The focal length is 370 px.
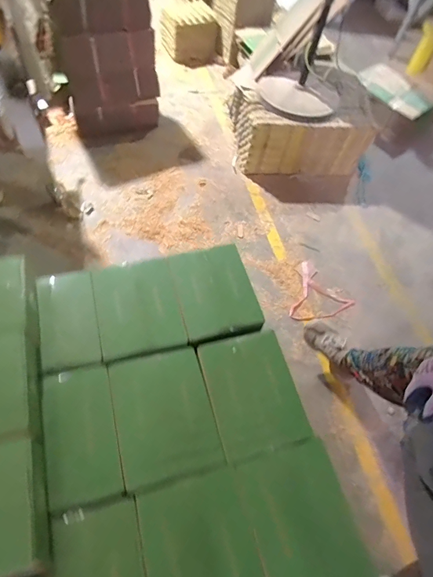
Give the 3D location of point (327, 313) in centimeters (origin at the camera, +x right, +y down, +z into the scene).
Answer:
(47.2, 10.4, 157.7)

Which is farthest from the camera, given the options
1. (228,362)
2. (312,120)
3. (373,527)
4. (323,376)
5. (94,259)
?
(312,120)

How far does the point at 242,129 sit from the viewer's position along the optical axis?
6.662 feet

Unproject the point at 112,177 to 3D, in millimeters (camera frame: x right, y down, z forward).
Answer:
(-675, -722, 2419)

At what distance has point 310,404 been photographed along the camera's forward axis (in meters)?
1.299

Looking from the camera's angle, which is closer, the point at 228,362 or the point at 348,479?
the point at 228,362

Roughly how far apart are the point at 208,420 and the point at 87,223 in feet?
4.014

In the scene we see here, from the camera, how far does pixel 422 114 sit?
7.581ft

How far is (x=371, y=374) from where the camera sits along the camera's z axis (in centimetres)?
109.1

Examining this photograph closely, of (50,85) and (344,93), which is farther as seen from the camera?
(344,93)

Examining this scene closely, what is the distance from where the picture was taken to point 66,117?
2.259 metres

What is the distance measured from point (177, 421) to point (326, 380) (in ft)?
2.649

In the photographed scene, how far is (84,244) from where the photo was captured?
5.417ft

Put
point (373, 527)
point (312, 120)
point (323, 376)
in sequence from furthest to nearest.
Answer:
point (312, 120), point (323, 376), point (373, 527)

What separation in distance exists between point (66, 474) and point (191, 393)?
272 mm

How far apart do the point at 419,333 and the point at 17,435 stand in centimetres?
146.3

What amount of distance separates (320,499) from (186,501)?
0.849ft

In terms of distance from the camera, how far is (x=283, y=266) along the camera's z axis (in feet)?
5.455

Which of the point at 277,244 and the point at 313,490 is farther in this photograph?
the point at 277,244

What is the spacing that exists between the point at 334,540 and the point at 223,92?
8.863ft

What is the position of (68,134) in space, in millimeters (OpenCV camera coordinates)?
(-838, -876, 2110)

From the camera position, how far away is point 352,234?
1.810 meters

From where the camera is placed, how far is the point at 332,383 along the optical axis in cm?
138.6
